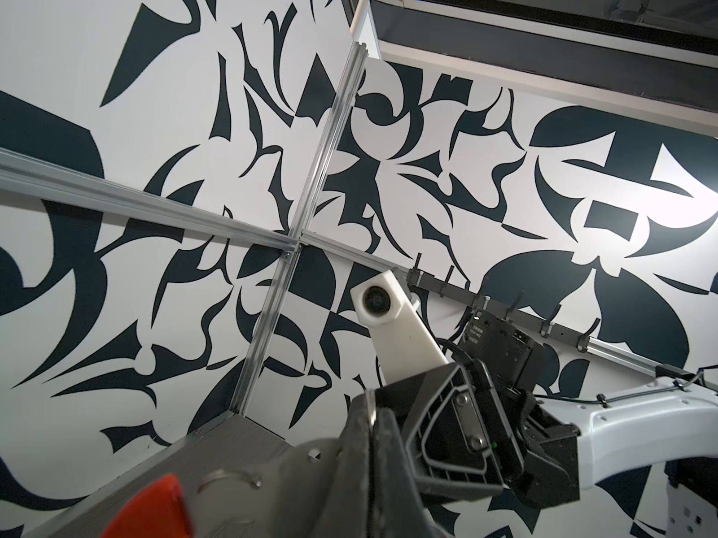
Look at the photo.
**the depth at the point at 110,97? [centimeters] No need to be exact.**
33 centimeters

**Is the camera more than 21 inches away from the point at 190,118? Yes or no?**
no

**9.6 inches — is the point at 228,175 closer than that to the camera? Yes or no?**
no

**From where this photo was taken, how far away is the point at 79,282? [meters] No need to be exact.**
0.38 meters

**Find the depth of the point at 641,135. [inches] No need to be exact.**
25 inches

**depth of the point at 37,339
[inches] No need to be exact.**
14 inches

